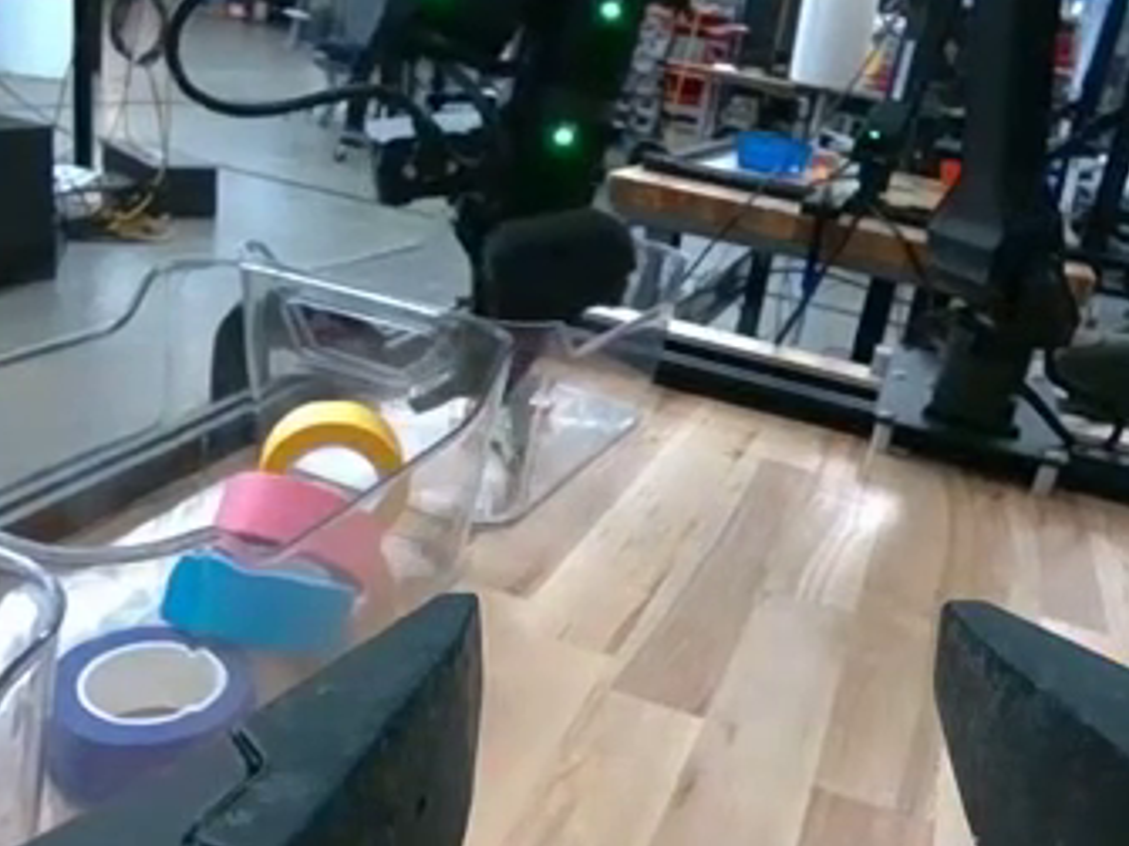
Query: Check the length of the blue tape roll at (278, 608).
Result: Maybe 2.4 inches.
